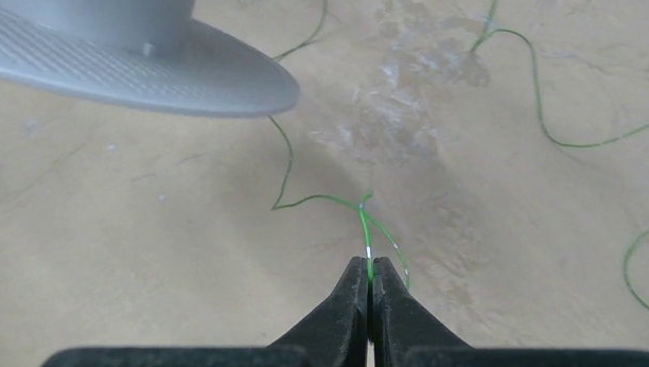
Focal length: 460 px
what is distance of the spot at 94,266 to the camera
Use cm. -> 41.9 cm.
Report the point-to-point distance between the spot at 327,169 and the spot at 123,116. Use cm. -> 20.0 cm.
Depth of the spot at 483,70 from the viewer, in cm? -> 41.3 cm.
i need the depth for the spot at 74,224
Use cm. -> 43.3 cm.
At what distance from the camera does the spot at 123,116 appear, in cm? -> 45.5 cm.
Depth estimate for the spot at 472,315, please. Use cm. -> 35.8 cm.
